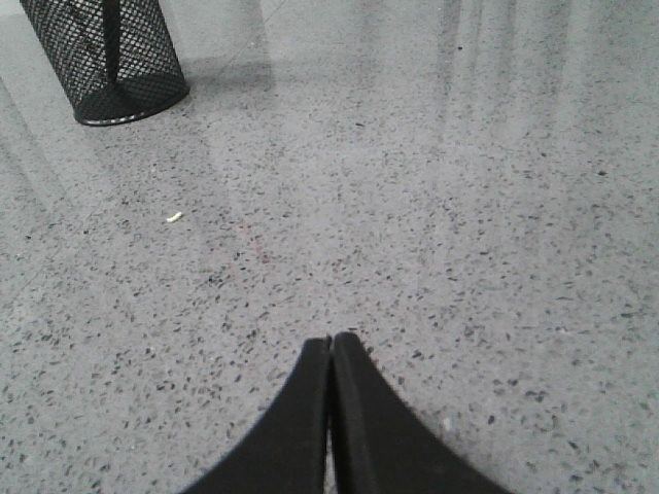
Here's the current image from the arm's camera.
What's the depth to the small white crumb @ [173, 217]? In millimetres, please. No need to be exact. 243 mm.
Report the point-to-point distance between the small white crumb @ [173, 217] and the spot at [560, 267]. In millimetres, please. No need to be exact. 171 mm.
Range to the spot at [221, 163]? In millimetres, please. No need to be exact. 279 mm.
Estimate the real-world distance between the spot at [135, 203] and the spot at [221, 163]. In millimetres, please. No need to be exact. 50 mm.
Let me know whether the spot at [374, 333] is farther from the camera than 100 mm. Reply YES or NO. YES.
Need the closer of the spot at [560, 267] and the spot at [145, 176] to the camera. The spot at [560, 267].
